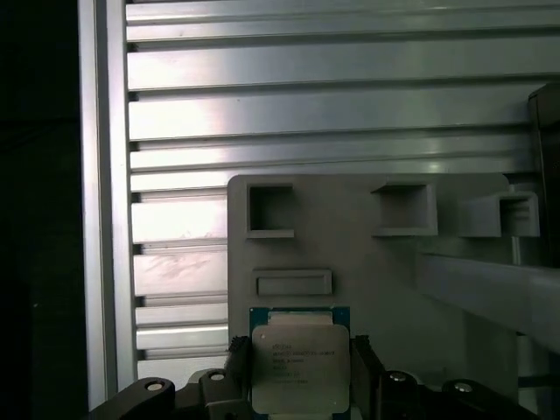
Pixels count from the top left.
**Question:** What is the true 3D distance from the surface at x=555, y=303 to the cpu @ x=301, y=373?
**Answer:** Roughly 10 centimeters.

**Question:** Going by depth from the camera, is the surface at x=364, y=192 the nearer one relative to the cpu @ x=301, y=373? Write 1 for yes and 0 for no.
**Answer:** 0

**Question:** Depth of the surface at x=555, y=303 from the viewer?
**Answer:** 13 centimeters.

**Question:** Is the surface at x=53, y=213 less than 70 centimeters from the camera? Write 1 for yes and 0 for no.
**Answer:** 0

**Question:** the depth at the surface at x=83, y=63?
**Answer:** 27 centimeters.

